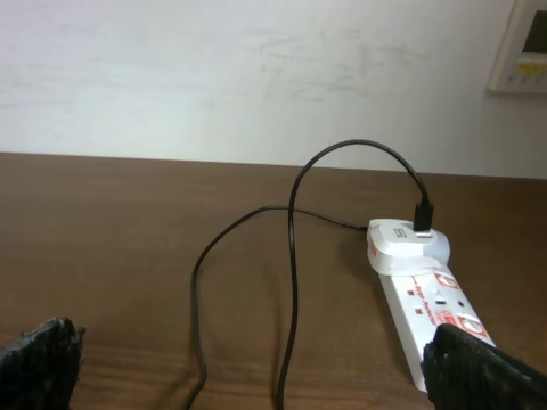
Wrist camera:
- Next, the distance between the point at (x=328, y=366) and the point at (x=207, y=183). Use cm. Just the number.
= 34.0
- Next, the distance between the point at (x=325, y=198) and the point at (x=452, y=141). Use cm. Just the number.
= 25.1
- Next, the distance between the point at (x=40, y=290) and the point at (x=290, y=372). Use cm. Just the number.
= 24.5
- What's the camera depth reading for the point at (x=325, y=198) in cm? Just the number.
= 53.1
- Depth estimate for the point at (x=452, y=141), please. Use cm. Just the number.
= 61.2
